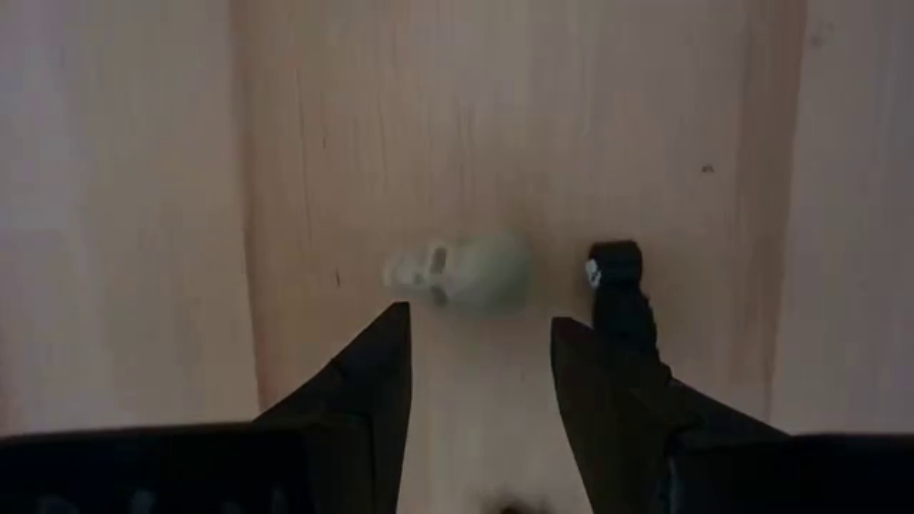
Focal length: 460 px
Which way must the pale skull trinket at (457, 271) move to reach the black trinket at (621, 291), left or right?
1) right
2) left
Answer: 1
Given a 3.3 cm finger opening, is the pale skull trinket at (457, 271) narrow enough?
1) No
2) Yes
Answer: 2
